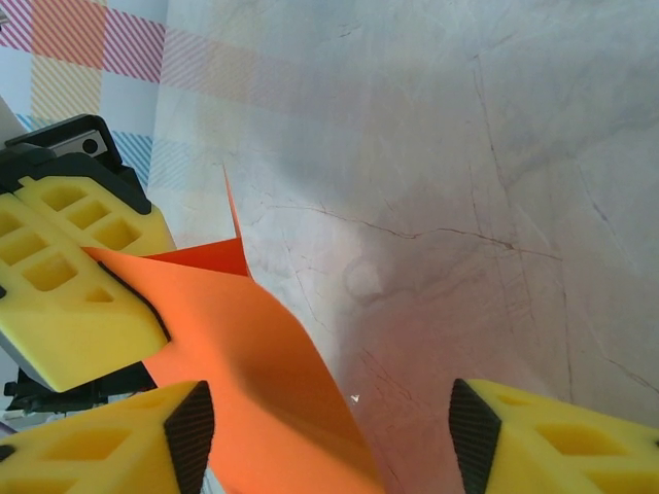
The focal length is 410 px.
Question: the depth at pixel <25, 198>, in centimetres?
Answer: about 11.9 centimetres

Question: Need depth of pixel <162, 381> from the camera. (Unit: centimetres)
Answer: about 13.3 centimetres

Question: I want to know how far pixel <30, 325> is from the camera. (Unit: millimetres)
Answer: about 97 millimetres

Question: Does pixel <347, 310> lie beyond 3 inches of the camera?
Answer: yes

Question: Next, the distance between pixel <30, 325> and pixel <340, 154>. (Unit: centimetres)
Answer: about 12.9 centimetres

